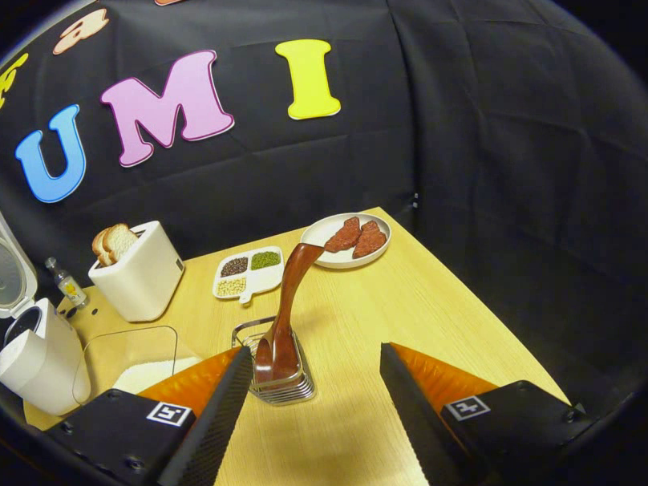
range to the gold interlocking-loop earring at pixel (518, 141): not in the image
distance from camera to the surface at (451, 67): 52 cm
pixel of the tabletop: (439, 295)
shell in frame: 0
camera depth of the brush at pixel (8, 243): no brush in view
the surface at (321, 242) observed depth: 57 cm
